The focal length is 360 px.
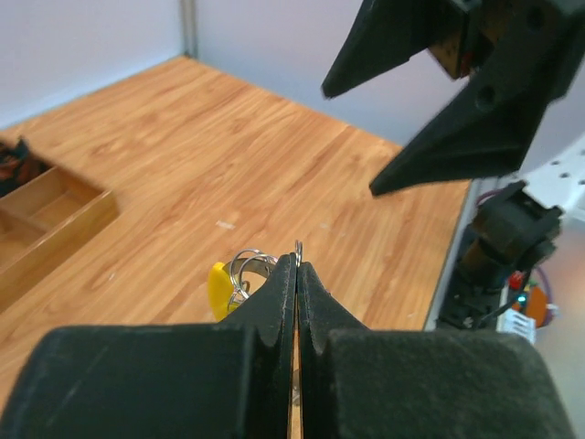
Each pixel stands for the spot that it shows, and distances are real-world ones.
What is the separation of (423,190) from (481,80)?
0.497 metres

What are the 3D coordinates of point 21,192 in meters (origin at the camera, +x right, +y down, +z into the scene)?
(-0.340, -0.037, 0.434)

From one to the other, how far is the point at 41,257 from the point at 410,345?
0.467m

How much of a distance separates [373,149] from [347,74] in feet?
1.513

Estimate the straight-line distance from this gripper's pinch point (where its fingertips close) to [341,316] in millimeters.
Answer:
65

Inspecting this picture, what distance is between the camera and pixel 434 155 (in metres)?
0.184

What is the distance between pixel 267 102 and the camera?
29.67 inches

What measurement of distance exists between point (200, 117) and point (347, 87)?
0.489 meters

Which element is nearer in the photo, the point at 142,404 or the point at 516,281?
the point at 142,404

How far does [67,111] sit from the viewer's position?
0.632m

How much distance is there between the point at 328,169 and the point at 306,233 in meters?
0.161

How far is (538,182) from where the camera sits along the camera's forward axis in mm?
395

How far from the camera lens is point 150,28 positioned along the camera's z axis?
30.29 inches

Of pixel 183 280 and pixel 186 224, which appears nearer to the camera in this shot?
pixel 183 280

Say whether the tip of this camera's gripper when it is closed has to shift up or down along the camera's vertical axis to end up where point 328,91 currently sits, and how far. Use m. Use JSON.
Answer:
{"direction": "up", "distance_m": 0.113}

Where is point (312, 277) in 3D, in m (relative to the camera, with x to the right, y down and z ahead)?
(0.005, 0.018, 0.118)

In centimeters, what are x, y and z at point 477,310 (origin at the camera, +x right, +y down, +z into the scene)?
(23.2, 11.3, 45.8)

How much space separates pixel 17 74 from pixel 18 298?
0.408 metres

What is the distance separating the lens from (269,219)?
0.524 meters

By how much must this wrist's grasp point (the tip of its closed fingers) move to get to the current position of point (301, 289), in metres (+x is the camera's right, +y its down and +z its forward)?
(0.002, 0.001, -0.042)

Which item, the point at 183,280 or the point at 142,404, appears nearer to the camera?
the point at 142,404

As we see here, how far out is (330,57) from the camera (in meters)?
0.738

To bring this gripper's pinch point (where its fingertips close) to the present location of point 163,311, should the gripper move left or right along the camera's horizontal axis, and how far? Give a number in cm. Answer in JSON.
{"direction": "left", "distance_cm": 15.3}

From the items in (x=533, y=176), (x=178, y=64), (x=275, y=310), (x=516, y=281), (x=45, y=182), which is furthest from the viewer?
(x=178, y=64)

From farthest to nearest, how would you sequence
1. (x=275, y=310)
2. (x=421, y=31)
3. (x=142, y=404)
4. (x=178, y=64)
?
(x=178, y=64) → (x=421, y=31) → (x=275, y=310) → (x=142, y=404)

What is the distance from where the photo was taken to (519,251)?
1.298ft

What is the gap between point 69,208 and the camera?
1.571 feet
